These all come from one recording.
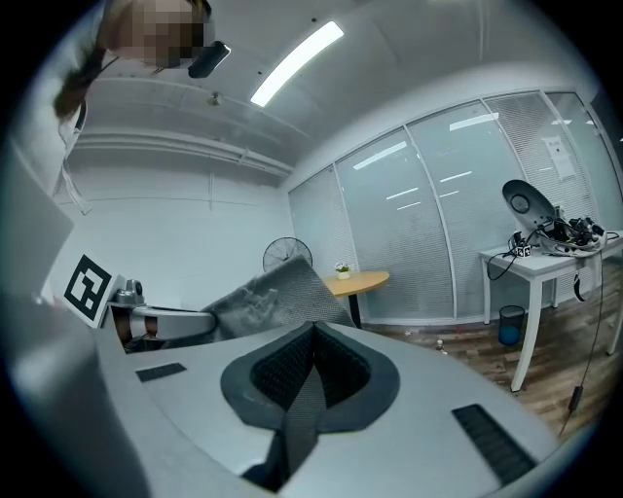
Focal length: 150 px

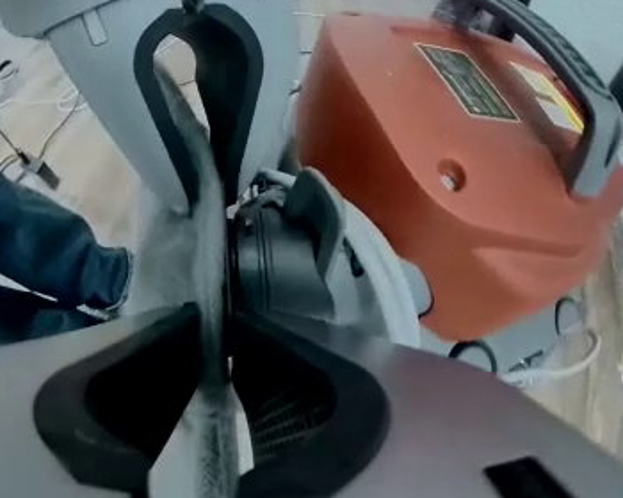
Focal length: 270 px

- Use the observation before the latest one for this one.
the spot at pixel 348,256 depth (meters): 2.0
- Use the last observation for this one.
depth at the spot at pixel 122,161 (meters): 0.5
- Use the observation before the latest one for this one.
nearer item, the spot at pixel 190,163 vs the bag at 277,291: bag at 277,291
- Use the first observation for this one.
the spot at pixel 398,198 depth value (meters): 1.5
